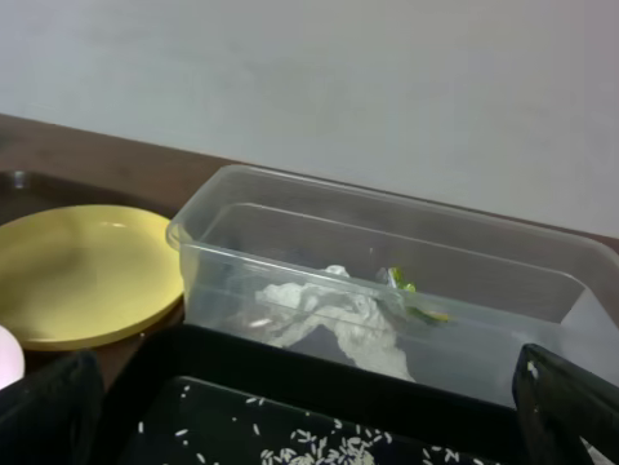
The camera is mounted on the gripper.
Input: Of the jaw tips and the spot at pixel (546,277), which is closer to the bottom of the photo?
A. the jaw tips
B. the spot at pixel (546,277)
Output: A. the jaw tips
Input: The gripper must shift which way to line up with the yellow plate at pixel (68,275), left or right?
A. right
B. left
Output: B. left
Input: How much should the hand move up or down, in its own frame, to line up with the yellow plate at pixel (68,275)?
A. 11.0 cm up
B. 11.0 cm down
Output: B. 11.0 cm down
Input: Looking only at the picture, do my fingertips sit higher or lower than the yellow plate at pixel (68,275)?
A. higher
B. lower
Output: B. lower
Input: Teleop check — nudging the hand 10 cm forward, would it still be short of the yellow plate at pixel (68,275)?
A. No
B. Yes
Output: B. Yes
